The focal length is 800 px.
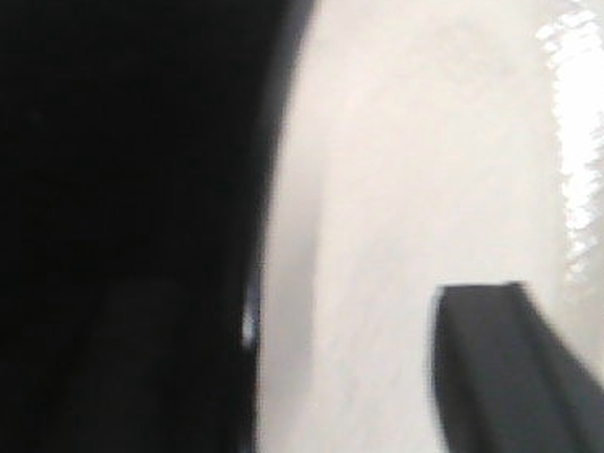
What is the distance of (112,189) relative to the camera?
0.123m

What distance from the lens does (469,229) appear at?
20.0cm

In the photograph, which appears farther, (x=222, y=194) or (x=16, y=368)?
(x=222, y=194)

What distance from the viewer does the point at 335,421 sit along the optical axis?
157 millimetres

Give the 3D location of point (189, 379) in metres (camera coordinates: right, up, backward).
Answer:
(-0.013, -0.017, -0.093)

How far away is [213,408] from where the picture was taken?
0.094 m

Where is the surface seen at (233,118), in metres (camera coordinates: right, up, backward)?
(-0.012, 0.019, -0.141)

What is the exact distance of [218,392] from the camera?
0.312 feet

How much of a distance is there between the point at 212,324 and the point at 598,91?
149 millimetres

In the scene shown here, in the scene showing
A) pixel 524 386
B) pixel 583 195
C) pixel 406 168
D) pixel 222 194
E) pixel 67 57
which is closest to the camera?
pixel 524 386

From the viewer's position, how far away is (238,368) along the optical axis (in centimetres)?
9.5

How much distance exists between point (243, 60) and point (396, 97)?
0.038 m

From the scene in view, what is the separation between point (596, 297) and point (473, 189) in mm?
77

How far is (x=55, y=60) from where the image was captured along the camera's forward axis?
4.47 inches

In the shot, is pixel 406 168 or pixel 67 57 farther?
pixel 406 168

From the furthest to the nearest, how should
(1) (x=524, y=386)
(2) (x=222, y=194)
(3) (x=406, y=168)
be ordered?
(3) (x=406, y=168) → (2) (x=222, y=194) → (1) (x=524, y=386)

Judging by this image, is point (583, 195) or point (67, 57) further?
point (583, 195)

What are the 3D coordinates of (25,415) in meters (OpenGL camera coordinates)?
(-0.027, -0.018, -0.082)

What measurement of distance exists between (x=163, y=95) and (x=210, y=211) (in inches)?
0.89

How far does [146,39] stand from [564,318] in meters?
0.169

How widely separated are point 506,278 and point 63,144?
0.461 feet

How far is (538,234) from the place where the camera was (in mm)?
232

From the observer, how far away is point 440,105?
179mm
